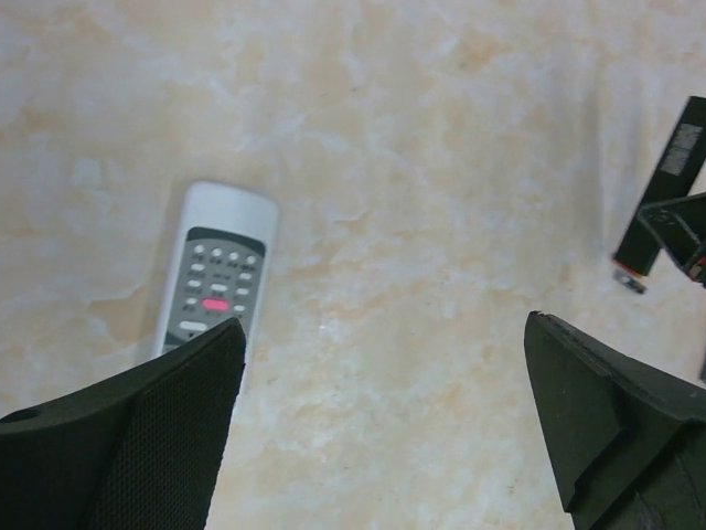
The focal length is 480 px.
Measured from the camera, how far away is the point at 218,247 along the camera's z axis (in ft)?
0.91

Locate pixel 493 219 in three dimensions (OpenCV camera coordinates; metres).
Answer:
(0.116, -0.038, 0.385)

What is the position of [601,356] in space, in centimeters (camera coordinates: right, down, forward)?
(5.5, 2.0, 10.1)

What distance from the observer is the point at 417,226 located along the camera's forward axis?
0.35 m

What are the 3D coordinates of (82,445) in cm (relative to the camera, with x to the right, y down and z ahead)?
(-3.8, 2.6, 7.1)

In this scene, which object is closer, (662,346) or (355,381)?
(355,381)

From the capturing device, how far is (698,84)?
20.28 inches

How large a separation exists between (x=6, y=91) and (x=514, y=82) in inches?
13.69

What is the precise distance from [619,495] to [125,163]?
0.28 m

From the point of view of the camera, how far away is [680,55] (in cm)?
49.7

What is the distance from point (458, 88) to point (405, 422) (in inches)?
10.19

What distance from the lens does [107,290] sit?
270 millimetres

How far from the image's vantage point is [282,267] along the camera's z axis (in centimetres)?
31.1

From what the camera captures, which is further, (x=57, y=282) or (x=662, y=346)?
(x=662, y=346)

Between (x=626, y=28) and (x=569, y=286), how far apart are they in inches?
10.70

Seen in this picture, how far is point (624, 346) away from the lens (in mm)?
460

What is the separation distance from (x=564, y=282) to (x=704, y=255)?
11.9 cm

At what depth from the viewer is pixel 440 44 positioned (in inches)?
14.20

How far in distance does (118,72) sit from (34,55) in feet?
0.12

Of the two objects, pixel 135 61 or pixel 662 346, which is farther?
pixel 662 346

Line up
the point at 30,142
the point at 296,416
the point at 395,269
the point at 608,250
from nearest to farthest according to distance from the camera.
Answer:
the point at 30,142 → the point at 296,416 → the point at 395,269 → the point at 608,250

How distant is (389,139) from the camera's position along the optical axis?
1.124 ft

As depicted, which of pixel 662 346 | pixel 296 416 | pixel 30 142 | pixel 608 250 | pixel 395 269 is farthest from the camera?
pixel 662 346
